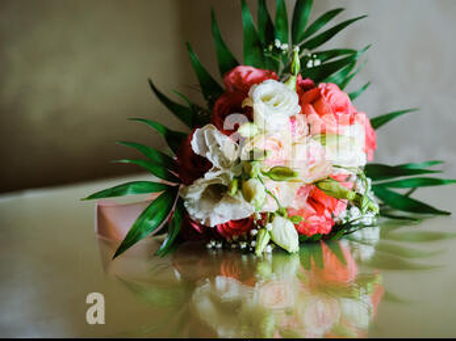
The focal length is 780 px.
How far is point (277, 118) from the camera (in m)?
0.754
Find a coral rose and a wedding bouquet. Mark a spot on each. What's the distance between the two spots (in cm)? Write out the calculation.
Coral rose: pixel (335, 114), depth ≈ 79.7 cm
Wedding bouquet: pixel (273, 143), depth ≈ 75.8 cm
Gap across the image ≈ 6.9 cm
Depth gap = 79.7 − 75.8 = 3.9 cm
Straight-line distance = √(gap across the image² + depth gap²) = √(6.9² + 3.9²) = 7.9 cm
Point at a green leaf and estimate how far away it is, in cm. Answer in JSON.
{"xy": [129, 189], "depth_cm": 75.0}
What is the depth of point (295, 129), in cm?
77.1
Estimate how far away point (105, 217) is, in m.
0.848
